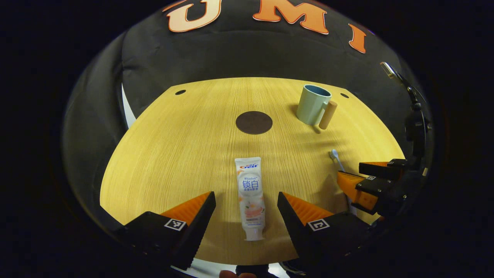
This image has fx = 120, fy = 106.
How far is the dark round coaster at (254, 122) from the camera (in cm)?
30.8
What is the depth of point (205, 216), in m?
0.102
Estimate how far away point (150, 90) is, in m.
0.488
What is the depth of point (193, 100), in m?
0.412
